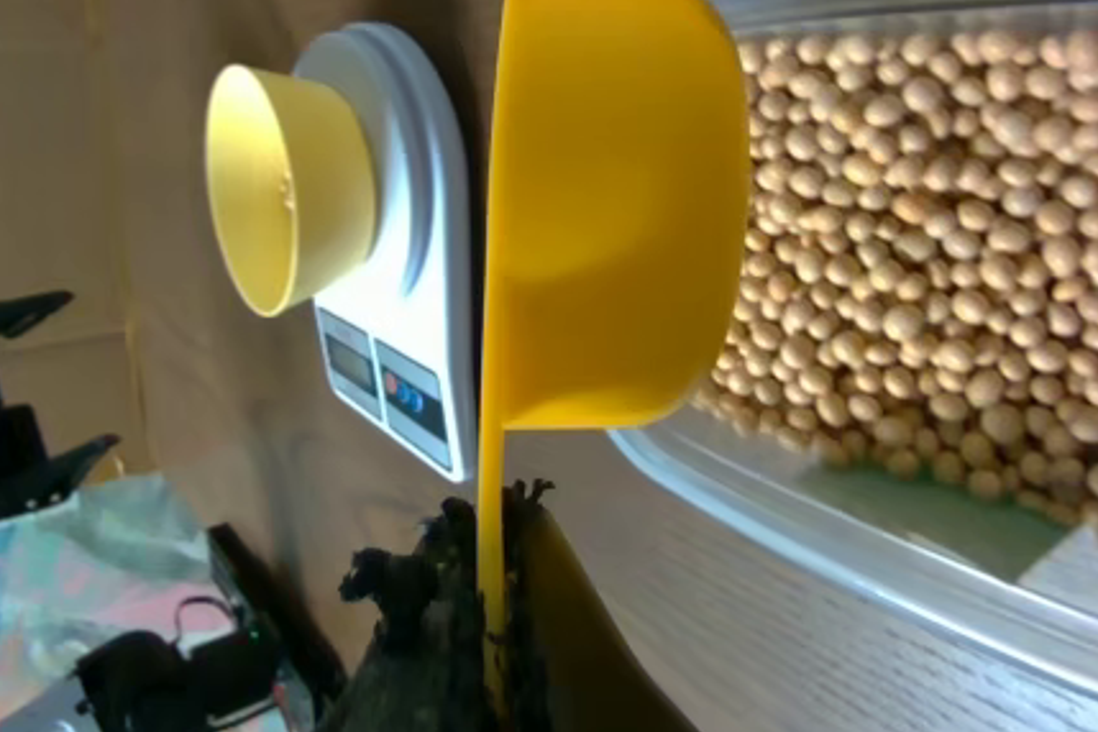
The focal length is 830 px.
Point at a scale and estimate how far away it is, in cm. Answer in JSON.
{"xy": [390, 313], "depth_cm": 42.3}
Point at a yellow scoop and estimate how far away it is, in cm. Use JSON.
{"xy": [618, 124], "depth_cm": 9.7}
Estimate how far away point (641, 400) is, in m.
0.10
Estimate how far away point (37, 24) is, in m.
1.02
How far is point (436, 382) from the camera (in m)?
0.40
